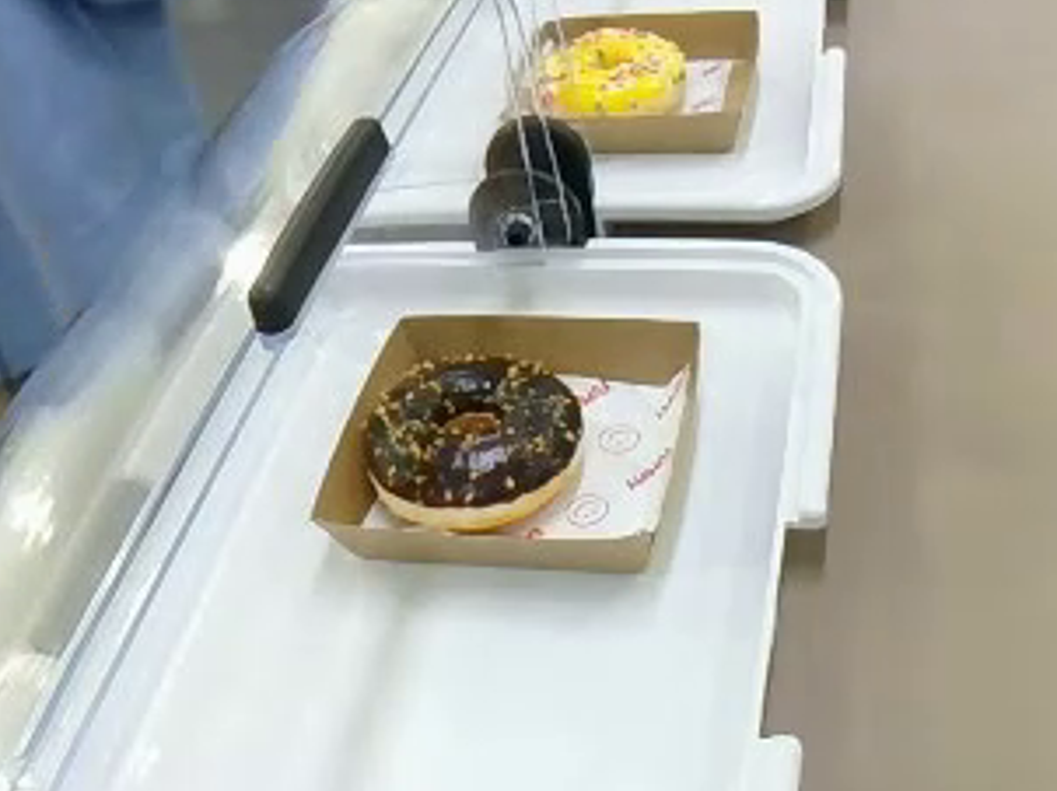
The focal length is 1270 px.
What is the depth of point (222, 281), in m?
0.334
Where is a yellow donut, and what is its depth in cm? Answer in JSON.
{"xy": [610, 75], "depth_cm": 71.5}
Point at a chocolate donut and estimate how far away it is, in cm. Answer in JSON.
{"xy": [477, 435], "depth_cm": 52.5}
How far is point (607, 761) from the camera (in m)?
0.444
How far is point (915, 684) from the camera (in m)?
0.449
